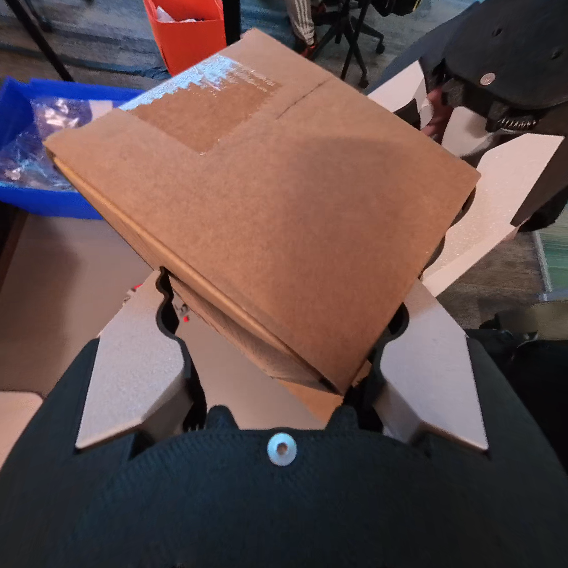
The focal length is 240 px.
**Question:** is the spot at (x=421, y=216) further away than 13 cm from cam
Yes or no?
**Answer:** no

